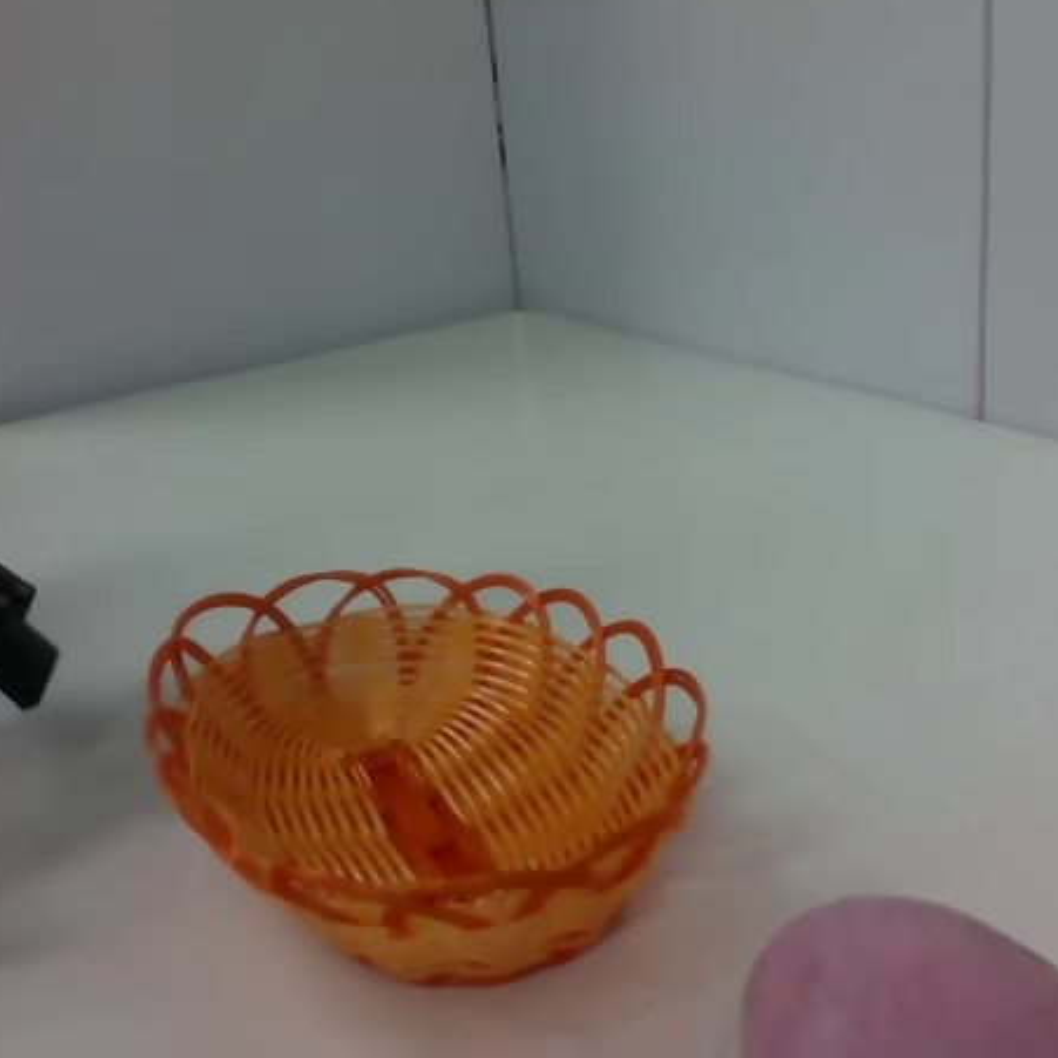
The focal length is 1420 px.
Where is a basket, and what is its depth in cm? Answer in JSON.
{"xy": [285, 751], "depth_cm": 37.7}
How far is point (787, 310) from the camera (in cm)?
70.3
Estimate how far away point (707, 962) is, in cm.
30.2
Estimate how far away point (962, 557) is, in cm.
48.2
